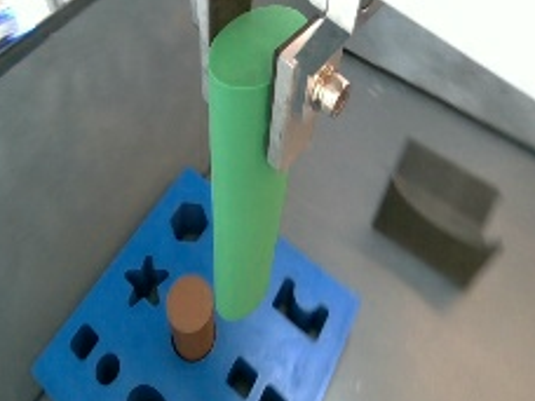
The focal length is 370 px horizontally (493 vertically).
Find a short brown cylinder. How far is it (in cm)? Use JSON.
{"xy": [191, 303], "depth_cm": 31.5}
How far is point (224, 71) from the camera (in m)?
0.12
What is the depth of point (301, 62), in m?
0.11
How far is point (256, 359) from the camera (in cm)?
34.3
